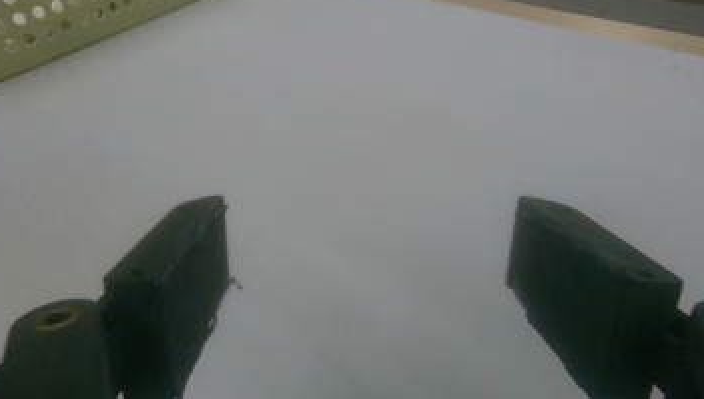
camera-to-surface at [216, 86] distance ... 12 inches.
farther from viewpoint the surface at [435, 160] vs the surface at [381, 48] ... The surface at [381, 48].
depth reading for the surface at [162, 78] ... 13 inches.
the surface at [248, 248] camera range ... 8 inches.
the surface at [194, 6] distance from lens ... 17 inches.
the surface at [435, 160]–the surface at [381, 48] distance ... 6 inches.
